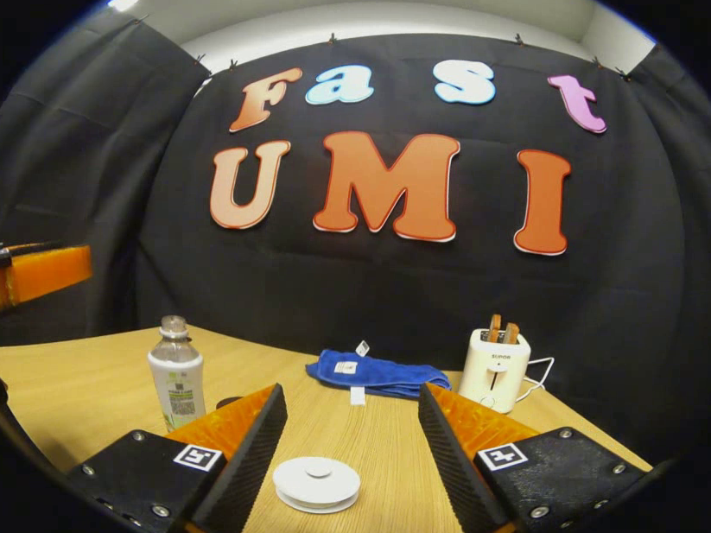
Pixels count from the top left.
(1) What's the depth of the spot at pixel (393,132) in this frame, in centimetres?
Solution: Around 63.7 cm.
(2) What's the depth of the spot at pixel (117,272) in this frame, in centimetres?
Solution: Around 70.4 cm.
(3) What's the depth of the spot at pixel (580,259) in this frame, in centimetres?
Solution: Around 49.6 cm.
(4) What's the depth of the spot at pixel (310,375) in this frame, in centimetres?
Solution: Around 58.1 cm.
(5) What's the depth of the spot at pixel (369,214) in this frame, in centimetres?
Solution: Around 65.3 cm.
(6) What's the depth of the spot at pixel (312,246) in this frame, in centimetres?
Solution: Around 70.0 cm.
